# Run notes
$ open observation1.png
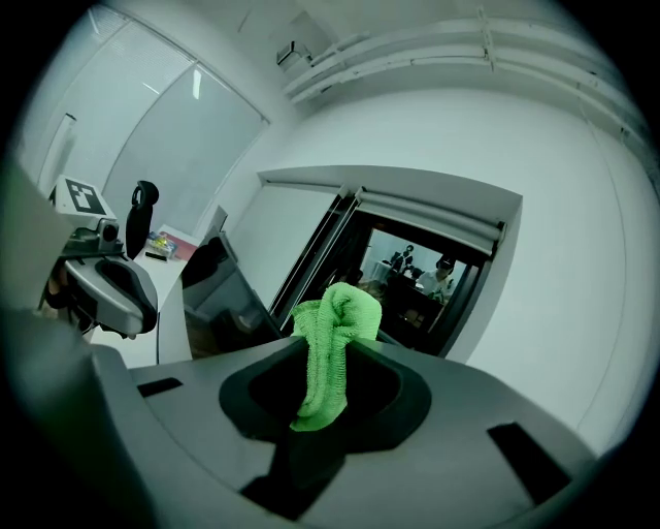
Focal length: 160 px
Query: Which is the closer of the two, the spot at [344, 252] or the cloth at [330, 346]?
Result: cloth at [330, 346]
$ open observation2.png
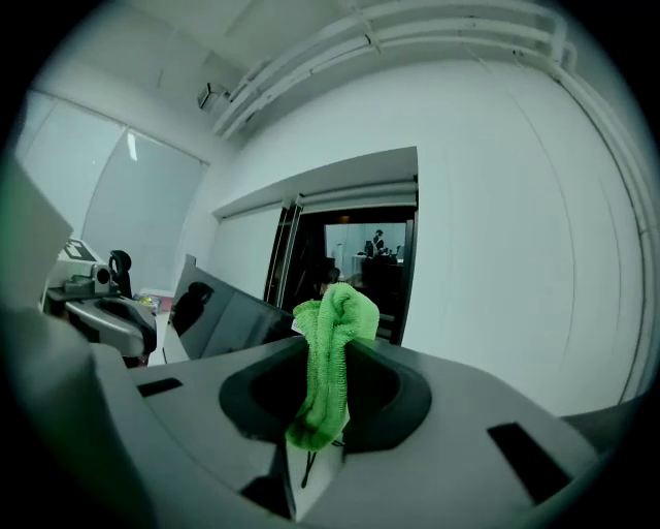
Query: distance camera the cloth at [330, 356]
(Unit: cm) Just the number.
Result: 8.9
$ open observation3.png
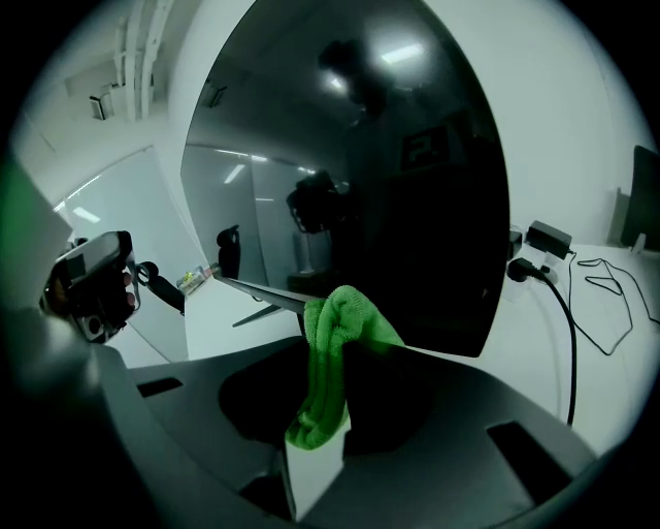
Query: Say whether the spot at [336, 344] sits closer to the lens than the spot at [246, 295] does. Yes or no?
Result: yes
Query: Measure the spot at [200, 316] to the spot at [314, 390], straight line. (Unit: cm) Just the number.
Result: 66.9
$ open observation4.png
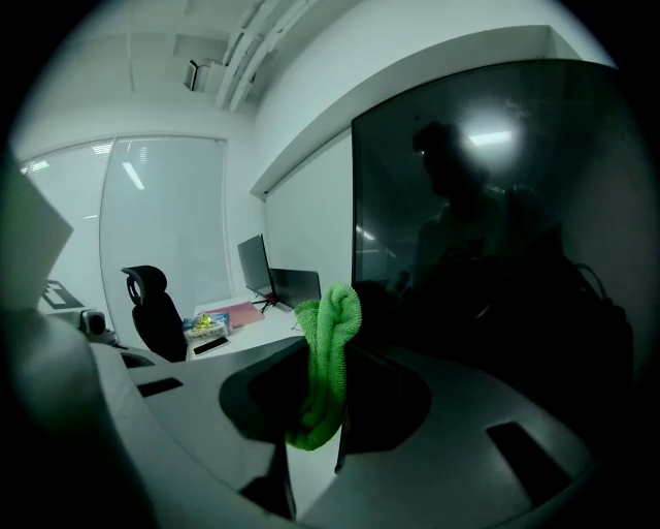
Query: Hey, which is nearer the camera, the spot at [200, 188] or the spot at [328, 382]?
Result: spot at [328, 382]
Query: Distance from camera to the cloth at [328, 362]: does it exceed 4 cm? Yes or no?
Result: yes
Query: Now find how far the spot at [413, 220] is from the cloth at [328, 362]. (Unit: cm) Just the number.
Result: 9.9
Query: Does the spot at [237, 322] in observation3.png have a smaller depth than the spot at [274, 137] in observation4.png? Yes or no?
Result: yes
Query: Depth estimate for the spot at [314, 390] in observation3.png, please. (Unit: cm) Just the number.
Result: 8.9
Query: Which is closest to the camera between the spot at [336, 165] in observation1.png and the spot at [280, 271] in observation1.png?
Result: spot at [336, 165] in observation1.png
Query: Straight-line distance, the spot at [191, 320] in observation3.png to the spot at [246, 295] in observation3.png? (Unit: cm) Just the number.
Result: 32.2
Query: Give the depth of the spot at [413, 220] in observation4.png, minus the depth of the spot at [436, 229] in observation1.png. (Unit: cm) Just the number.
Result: -51.3
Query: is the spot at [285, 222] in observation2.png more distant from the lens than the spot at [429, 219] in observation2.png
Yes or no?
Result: yes
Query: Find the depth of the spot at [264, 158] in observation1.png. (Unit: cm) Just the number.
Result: 160.9
